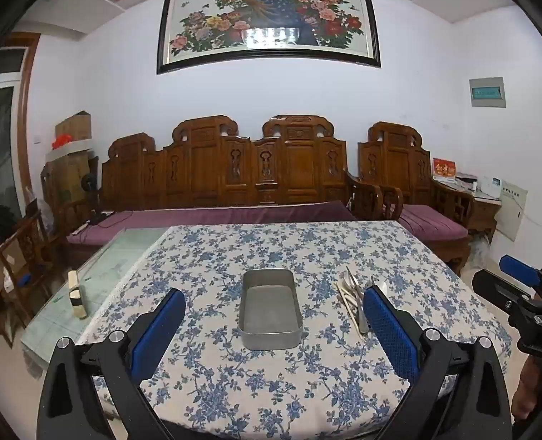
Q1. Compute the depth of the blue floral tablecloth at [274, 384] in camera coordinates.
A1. 1.0 ft.

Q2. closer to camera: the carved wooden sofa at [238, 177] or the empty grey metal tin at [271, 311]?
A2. The empty grey metal tin.

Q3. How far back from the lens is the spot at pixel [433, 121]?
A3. 4.6 ft.

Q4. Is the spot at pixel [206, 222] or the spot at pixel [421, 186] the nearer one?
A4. The spot at pixel [206, 222].

